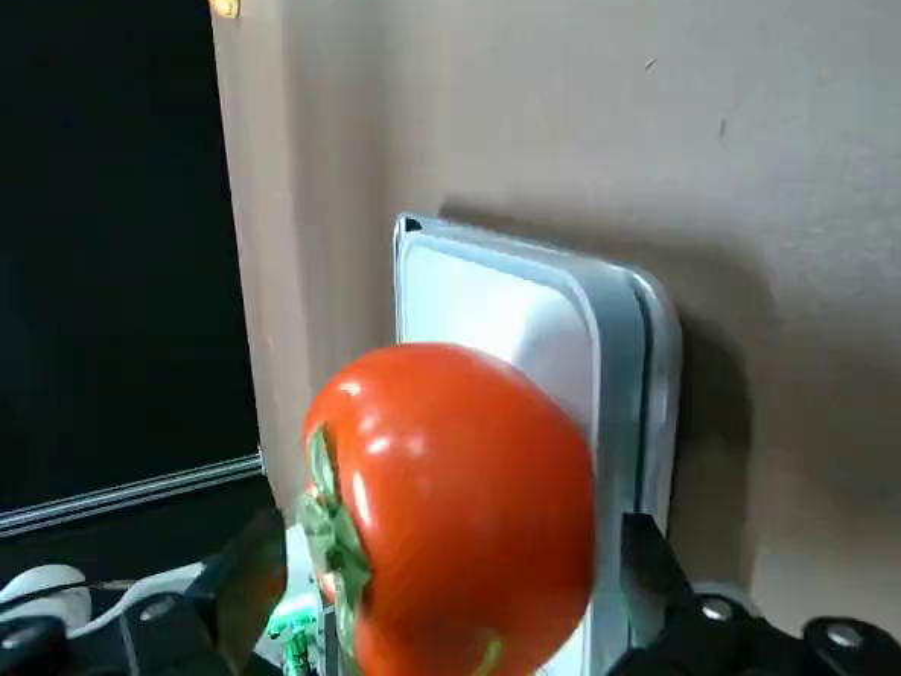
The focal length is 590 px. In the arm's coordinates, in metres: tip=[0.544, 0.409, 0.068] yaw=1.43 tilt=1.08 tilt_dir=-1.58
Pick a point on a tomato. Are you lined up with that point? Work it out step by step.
Tomato: pixel (461, 466)
Going straight down, the gripper lands at: (456, 519)
Error right in the image ~ 0.021 m
Error up in the image ~ 0.027 m
Image right, in the arm's axes = (cos(yaw), sin(yaw)) = (cos(1.43), sin(1.43)) = (0.140, 0.990)
Image up, in the arm's axes = (-sin(yaw), cos(yaw)) = (-0.990, 0.140)
Move = error right * image right + error up * image up = 0.021 * (0.140, 0.990) + 0.027 * (-0.990, 0.140) = (-0.024, 0.025) m
New position = tip + move = (0.544, 0.409) + (-0.024, 0.025) = (0.520, 0.434) m
Distance to move = sqrt((-0.024)**2 + 0.025**2) = 0.035 m
Lined up (within 0.02 m)? 0.035 >= 0.02, so no
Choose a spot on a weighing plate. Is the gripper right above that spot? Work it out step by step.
Weighing plate: pixel (586, 325)
Going straight down, the gripper lands at: (456, 519)
Error right in the image ~ 0.010 m
Error up in the image ~ 0.051 m
Image right, in the arm's axes = (cos(yaw), sin(yaw)) = (cos(1.43), sin(1.43)) = (0.140, 0.990)
Image up, in the arm's axes = (-sin(yaw), cos(yaw)) = (-0.990, 0.140)
Move = error right * image right + error up * image up = 0.010 * (0.140, 0.990) + 0.051 * (-0.990, 0.140) = (-0.049, 0.017) m
New position = tip + move = (0.544, 0.409) + (-0.049, 0.017) = (0.495, 0.426) m
Distance to move = sqrt((-0.049)**2 + 0.017**2) = 0.052 m
Lined up (within 0.02 m)? 0.052 >= 0.02, so no
